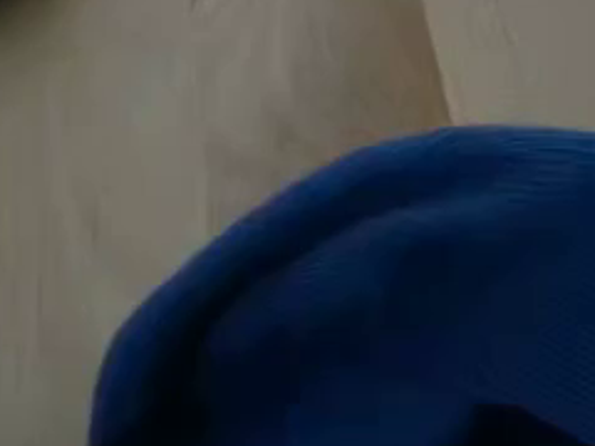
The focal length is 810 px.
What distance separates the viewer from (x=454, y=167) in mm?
110

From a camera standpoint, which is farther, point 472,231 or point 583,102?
point 583,102

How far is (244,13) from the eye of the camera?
15.7 centimetres

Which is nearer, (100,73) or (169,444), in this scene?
(169,444)

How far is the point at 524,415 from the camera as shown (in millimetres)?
102

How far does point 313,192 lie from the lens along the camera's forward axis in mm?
109

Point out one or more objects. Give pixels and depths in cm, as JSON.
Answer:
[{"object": "sock", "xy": [556, 345], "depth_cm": 11.0}]

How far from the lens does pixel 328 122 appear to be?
144 millimetres

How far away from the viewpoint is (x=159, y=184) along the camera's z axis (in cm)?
13.5

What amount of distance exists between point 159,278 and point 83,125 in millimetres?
34

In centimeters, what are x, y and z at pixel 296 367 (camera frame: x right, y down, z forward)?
(0.0, 2.0, 10.9)

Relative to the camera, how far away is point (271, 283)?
0.108m

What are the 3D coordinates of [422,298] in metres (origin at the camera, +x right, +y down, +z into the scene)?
(0.017, 0.011, 0.111)

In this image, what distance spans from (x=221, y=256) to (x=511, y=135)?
0.042 m

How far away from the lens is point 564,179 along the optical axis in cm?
10.9

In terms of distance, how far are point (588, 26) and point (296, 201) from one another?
0.273 ft
